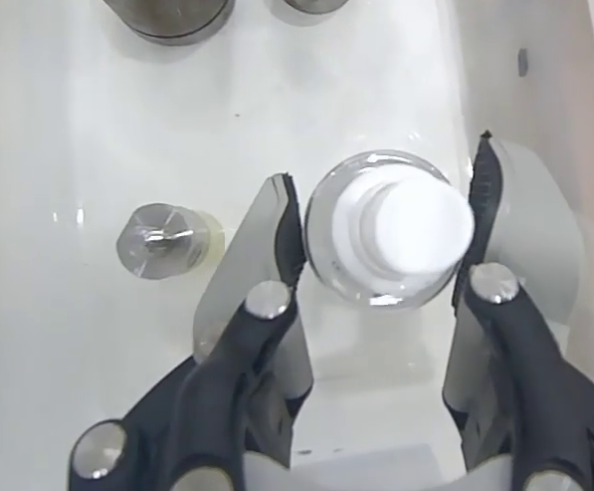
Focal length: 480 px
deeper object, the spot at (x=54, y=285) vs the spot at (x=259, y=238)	the spot at (x=54, y=285)
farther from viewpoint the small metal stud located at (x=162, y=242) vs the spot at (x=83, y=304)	the spot at (x=83, y=304)
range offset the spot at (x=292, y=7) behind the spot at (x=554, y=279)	11.4 cm
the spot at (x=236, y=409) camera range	7.7 cm
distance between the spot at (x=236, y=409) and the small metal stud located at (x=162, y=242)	10.2 cm
